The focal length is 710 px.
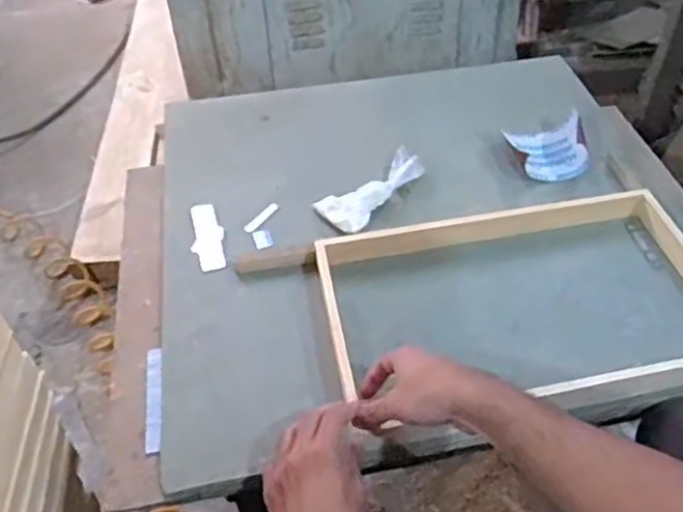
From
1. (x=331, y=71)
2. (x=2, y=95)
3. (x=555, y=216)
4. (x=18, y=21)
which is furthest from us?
(x=18, y=21)

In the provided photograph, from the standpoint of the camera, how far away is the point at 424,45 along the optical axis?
5.430 feet

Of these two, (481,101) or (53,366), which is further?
(53,366)

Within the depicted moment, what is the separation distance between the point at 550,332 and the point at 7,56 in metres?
2.042

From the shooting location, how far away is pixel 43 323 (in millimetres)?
1365

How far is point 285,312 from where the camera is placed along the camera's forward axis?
74.3 centimetres

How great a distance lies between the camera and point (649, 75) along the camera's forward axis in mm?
1528

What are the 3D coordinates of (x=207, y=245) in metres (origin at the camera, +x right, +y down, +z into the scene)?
(-0.151, -0.011, 0.815)

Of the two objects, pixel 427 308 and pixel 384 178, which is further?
pixel 384 178

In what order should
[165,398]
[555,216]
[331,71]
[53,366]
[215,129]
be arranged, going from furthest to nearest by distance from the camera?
[331,71] → [53,366] → [215,129] → [555,216] → [165,398]

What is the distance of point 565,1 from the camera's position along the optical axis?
1974mm

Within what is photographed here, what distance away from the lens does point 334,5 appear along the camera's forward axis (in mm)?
1561

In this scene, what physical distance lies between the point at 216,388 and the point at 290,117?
17.80 inches

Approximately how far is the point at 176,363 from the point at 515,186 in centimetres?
44.3

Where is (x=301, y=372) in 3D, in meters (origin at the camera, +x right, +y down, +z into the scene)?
(-0.038, 0.112, 0.685)

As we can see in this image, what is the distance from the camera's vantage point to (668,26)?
141.2 centimetres

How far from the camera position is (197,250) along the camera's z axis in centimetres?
81.1

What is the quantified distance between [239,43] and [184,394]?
1.090 meters

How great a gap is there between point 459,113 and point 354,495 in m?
0.619

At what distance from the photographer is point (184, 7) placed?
153.6 centimetres

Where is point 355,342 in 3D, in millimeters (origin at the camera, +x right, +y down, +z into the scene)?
(14, 85, 700)

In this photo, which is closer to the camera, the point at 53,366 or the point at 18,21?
the point at 53,366

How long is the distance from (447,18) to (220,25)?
0.513 metres
